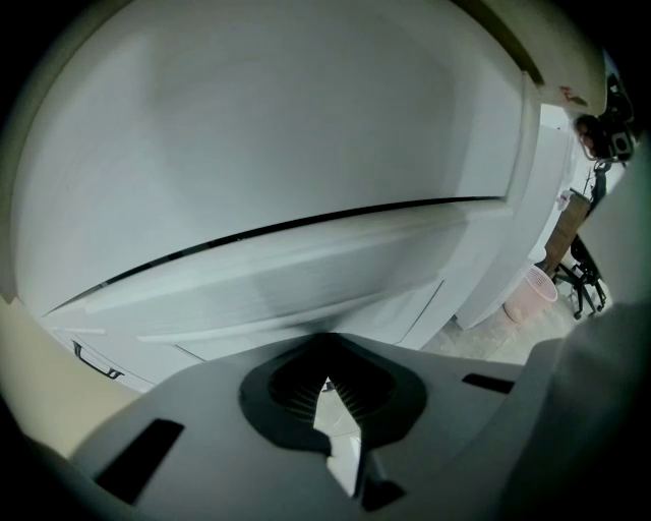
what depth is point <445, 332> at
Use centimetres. Its depth is about 61.8 cm.
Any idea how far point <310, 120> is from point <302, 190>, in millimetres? 30 mm
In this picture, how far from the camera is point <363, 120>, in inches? The camera is 2.0 in from point <363, 120>.
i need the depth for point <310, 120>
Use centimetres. Point <310, 120> sits about 4.8 cm away.
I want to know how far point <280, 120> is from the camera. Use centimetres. I'd estimate 4.5 cm.
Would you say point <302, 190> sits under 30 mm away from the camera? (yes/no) No.
